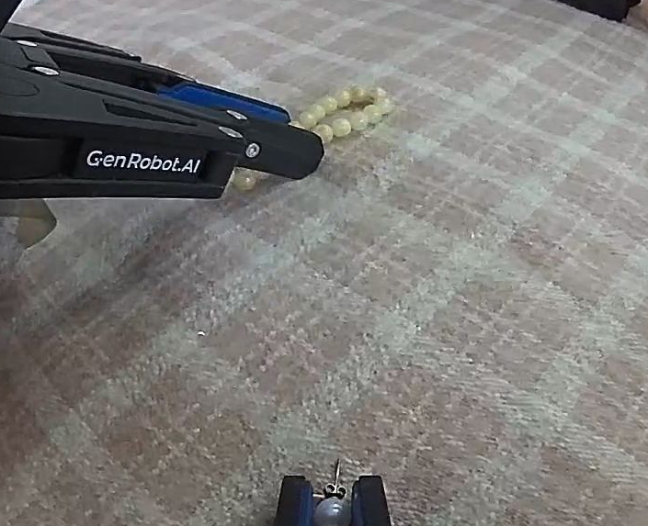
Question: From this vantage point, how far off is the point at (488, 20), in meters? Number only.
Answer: 0.303

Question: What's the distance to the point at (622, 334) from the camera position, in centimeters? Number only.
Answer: 14.5

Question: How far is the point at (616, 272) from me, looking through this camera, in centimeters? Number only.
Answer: 16.2

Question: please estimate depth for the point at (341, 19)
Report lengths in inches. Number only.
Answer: 12.0

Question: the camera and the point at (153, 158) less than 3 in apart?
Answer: no

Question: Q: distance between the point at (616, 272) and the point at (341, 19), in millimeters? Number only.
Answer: 216

